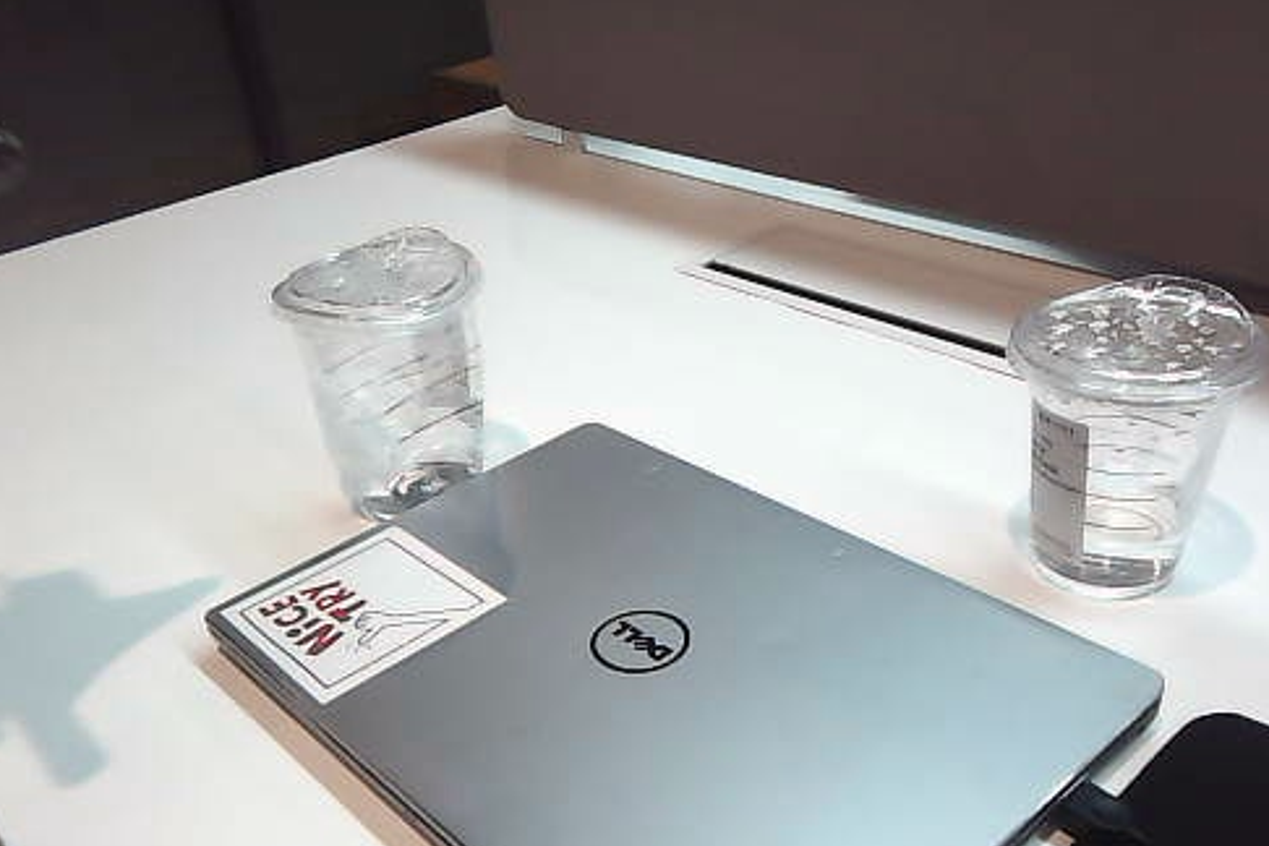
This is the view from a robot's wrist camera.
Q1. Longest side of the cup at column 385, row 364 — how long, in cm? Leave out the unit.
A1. 12

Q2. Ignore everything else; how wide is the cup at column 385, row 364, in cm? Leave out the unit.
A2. 8

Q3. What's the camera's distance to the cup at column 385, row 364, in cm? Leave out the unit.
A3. 55

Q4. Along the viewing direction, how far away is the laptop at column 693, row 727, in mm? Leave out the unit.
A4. 432

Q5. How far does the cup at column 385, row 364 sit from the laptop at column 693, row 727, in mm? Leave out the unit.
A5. 236

